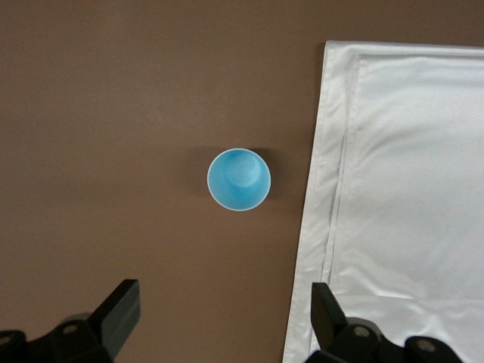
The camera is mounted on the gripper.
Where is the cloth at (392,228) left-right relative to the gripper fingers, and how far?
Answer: 229 millimeters right
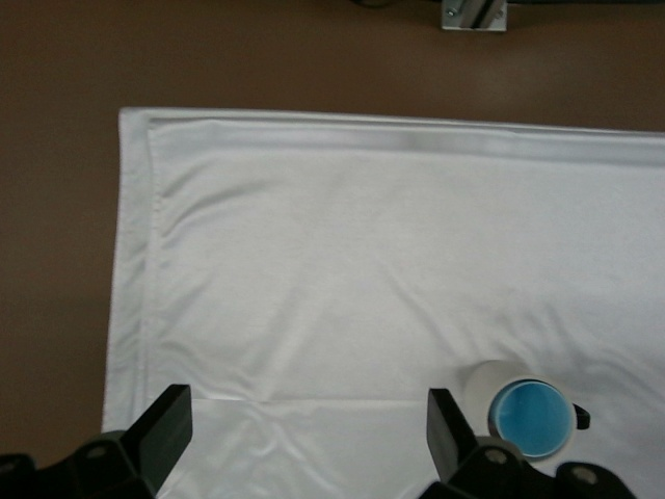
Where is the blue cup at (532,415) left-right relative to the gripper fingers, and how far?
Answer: 223 millimeters right
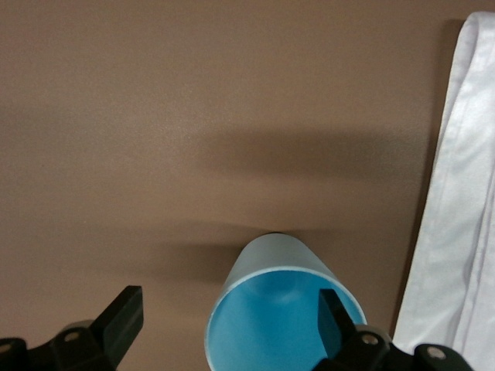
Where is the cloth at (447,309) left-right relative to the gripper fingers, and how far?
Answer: 155 millimeters right
